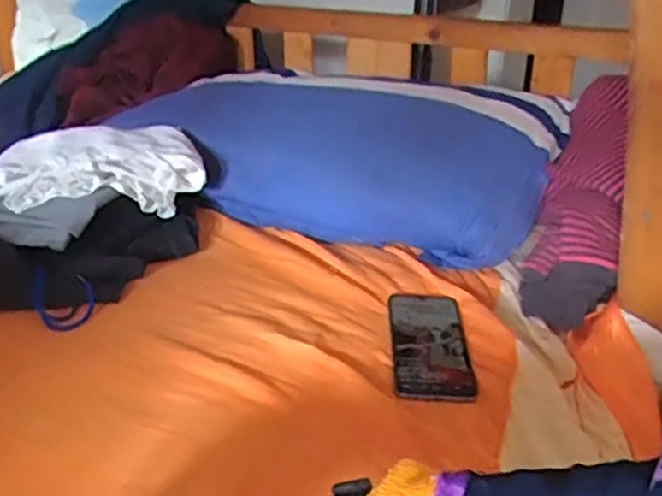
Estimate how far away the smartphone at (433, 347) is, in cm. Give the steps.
Edges: (432, 295), (432, 401)
True span across the line of sight ≈ 10.7 cm
Span in pixels = 401 − 295 = 106 px
Focal length ≈ 690 px
Depth = focal length × true span / span in pixels = 690 × 10.7 / 106 = 69.7 cm
